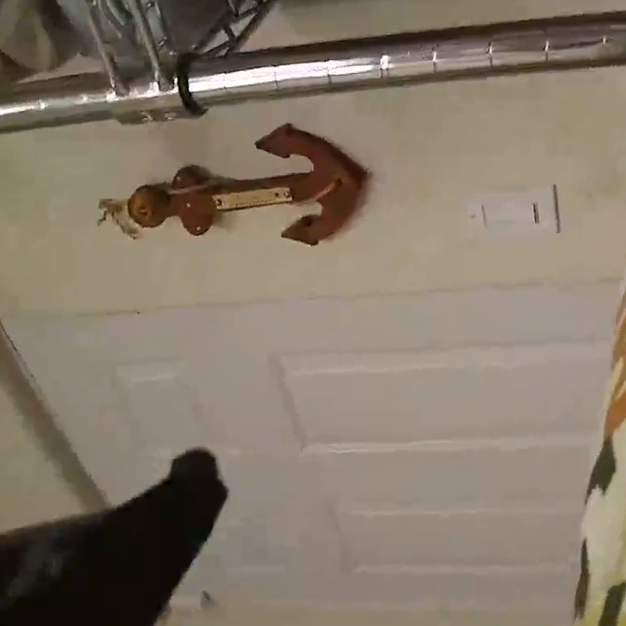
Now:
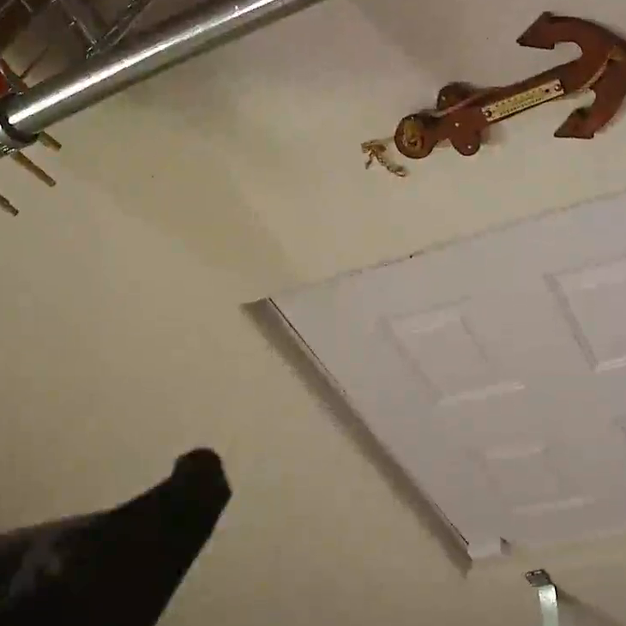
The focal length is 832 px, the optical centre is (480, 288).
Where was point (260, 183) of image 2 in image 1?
out of view
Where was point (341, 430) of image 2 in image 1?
[50, 461]
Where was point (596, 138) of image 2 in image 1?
[320, 245]
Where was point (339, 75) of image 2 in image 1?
[84, 133]
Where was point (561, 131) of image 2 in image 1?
[288, 232]
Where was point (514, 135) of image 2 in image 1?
[243, 226]
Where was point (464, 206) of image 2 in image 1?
[191, 278]
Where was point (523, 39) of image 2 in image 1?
[262, 143]
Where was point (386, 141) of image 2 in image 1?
[121, 204]
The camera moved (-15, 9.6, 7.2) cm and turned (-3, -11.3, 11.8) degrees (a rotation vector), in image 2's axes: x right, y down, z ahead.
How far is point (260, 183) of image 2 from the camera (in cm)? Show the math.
Match in image 1: out of view, so can't triangulate
Depth ~ 112.2 cm
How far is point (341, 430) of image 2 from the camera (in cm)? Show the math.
Match in image 1: (50, 461)
Lens distortion: too large to triangulate
Depth ~ 147.4 cm
